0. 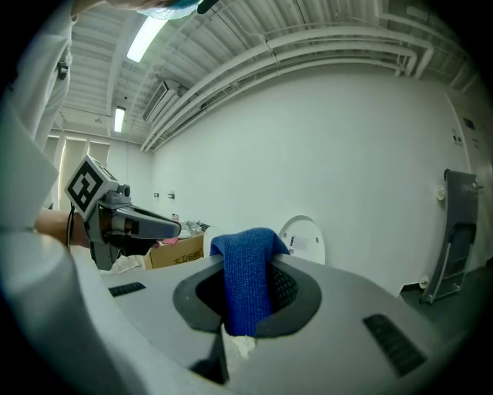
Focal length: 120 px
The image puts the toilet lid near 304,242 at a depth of 868 mm.
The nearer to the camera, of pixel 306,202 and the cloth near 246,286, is the cloth near 246,286.
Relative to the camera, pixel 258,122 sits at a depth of 1275 mm.
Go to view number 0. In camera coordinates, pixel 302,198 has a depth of 982 mm.
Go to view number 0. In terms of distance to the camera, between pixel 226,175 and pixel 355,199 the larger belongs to pixel 226,175.
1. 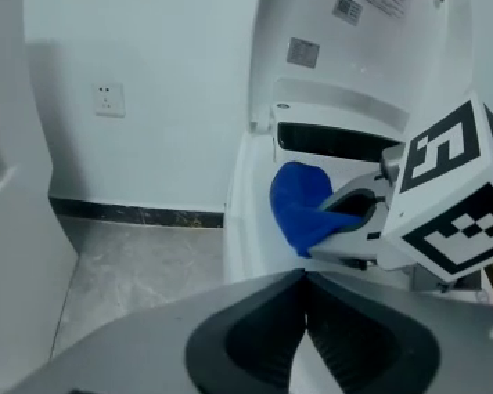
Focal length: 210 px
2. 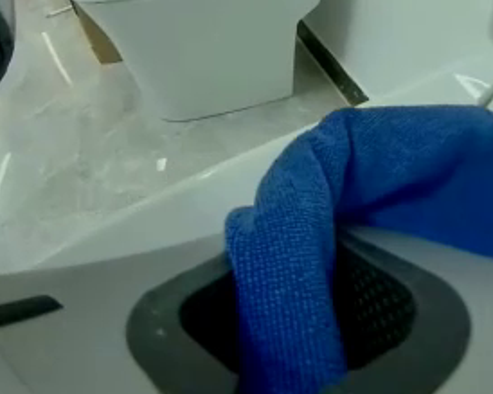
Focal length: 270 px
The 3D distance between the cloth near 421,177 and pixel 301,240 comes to 62 mm.
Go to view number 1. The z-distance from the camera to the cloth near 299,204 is 217 mm.
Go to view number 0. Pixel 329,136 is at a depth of 868 mm.
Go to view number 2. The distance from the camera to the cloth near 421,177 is 99 mm.
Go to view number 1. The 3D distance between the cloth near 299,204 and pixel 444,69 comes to 440 mm.
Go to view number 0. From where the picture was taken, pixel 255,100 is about 1317 mm away.
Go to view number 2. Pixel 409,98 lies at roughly 129 mm from the camera.
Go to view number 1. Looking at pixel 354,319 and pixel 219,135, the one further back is pixel 219,135.
